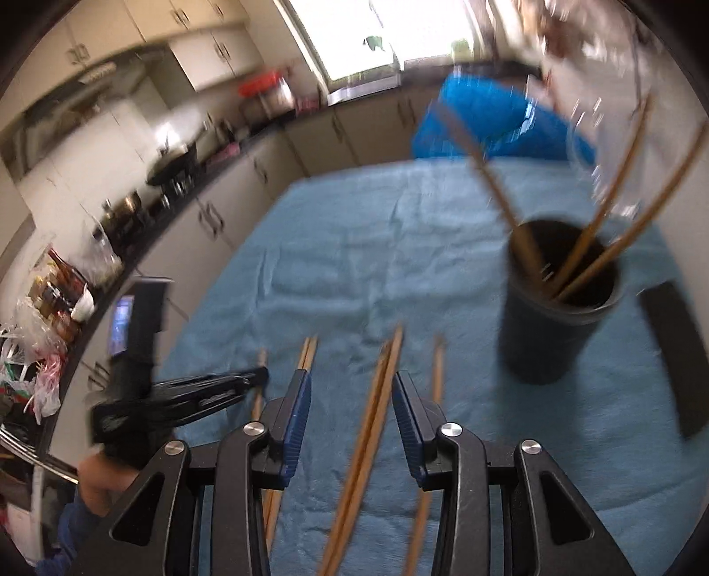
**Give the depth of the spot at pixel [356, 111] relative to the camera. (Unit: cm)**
115 cm

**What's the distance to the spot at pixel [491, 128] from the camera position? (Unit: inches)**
21 in

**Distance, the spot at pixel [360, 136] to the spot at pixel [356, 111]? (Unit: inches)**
6 in

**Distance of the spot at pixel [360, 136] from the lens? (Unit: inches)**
50 in

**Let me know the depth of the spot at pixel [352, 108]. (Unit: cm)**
114 cm

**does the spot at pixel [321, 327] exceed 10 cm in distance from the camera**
yes

